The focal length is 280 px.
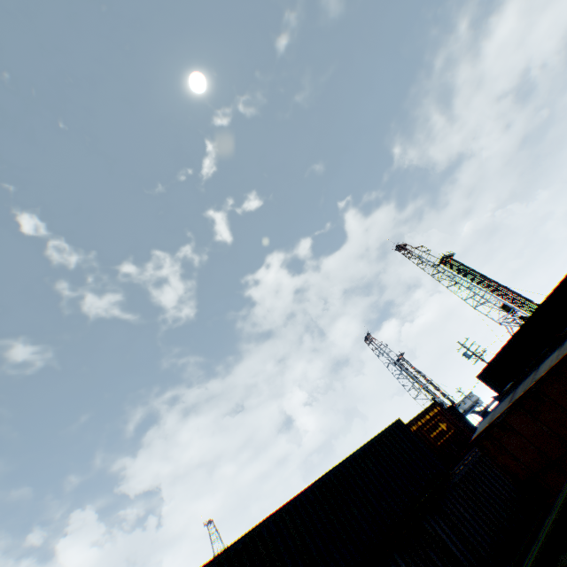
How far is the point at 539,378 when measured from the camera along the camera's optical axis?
856 centimetres

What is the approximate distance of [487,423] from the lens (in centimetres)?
1016

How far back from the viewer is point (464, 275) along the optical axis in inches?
2128

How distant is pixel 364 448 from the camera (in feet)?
41.9

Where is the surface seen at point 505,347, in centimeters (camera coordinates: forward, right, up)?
(2330, 1824, -528)

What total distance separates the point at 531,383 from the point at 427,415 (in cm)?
1040

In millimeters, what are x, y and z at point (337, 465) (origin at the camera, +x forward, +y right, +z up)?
(12016, 2309, -7716)

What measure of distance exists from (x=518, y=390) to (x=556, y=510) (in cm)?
910

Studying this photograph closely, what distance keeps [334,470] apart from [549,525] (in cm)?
1099

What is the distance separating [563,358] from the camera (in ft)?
26.2

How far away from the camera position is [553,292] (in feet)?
66.0

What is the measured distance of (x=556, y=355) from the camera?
334 inches

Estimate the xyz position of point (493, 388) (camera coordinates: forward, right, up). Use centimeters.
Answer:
(2464, 1829, -912)

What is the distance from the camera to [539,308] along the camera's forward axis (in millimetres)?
20953

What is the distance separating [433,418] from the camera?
1767 cm

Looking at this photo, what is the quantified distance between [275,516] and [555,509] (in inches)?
408
